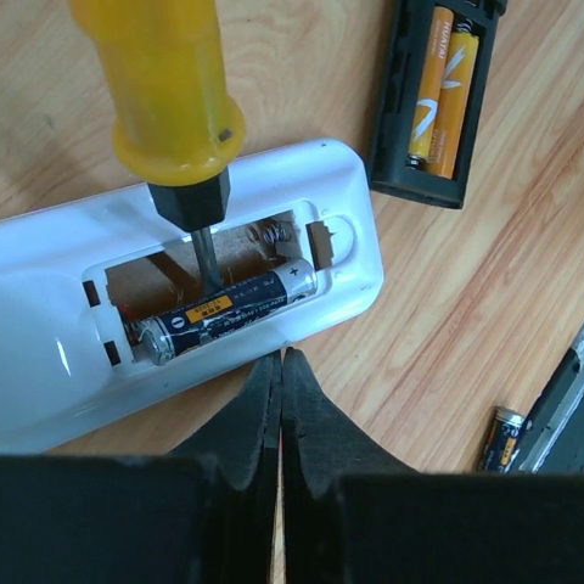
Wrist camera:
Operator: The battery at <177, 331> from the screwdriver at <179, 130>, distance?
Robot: 5.2 cm
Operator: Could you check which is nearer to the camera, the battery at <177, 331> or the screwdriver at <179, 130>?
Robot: the screwdriver
